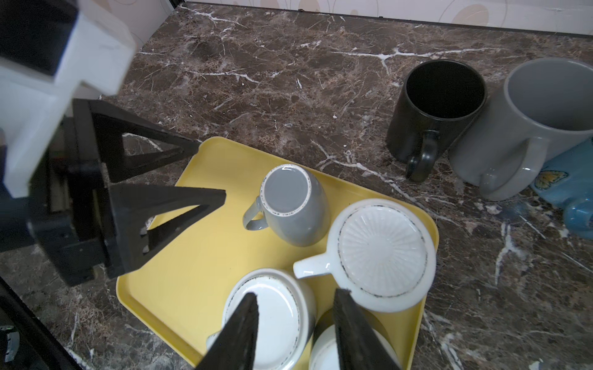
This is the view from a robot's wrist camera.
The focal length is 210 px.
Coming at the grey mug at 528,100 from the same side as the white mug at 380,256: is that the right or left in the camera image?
left

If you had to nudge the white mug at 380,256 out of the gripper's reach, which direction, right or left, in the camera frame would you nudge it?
right

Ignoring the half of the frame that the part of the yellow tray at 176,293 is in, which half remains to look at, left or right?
right

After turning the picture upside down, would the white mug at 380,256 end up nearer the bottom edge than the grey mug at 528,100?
no

